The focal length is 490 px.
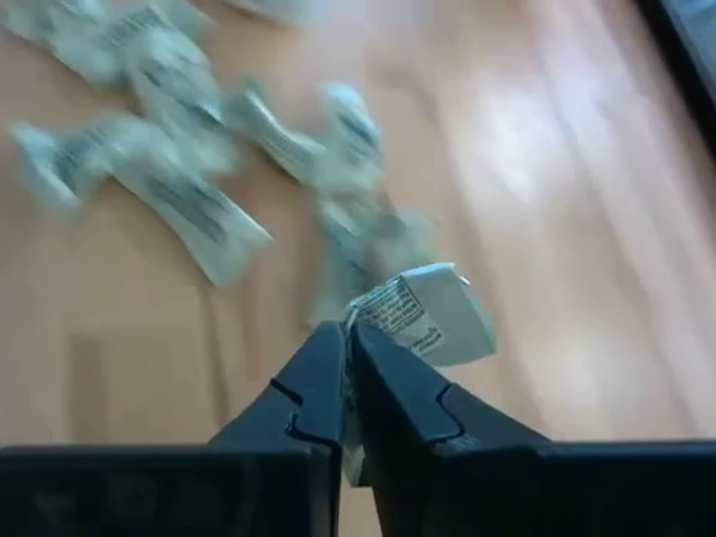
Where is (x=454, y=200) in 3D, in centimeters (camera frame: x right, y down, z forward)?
(4.5, -3.2, 23.5)

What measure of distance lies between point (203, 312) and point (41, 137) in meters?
0.08

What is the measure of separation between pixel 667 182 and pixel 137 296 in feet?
1.06

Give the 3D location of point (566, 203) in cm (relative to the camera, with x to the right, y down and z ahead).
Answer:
(11.1, -3.5, 27.2)

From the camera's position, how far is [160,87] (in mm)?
172

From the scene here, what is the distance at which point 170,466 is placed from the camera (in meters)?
0.03

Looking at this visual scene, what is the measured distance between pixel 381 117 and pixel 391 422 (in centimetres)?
18.4

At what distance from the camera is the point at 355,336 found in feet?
0.32

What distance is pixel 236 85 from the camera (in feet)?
0.66

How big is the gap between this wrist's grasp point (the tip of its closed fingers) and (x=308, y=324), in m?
0.07

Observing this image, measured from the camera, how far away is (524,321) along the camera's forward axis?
0.23 m

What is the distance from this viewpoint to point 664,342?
0.876 ft

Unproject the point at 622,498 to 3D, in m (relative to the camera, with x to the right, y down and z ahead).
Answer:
(0.020, 0.017, 0.038)

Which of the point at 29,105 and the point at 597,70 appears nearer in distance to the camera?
the point at 29,105

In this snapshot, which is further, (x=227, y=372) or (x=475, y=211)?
(x=475, y=211)

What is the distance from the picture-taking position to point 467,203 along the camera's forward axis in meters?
0.24

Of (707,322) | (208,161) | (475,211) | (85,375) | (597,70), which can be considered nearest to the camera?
(85,375)

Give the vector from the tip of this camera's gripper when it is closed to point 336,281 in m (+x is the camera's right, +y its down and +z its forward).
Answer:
(-0.008, -0.013, 0.071)

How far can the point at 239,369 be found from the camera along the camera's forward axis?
0.530ft

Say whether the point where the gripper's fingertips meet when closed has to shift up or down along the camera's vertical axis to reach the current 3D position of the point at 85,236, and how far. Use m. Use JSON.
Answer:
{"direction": "up", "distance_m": 0.029}

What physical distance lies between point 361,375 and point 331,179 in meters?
0.12

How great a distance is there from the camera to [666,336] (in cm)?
26.9

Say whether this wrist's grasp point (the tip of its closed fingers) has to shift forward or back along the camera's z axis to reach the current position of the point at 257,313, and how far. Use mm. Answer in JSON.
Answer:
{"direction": "forward", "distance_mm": 62}

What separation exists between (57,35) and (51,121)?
0.111ft

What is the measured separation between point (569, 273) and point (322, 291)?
139mm

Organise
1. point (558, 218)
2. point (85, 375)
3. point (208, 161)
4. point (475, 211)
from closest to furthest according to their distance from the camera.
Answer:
point (85, 375)
point (208, 161)
point (475, 211)
point (558, 218)

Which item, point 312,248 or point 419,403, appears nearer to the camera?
point 419,403
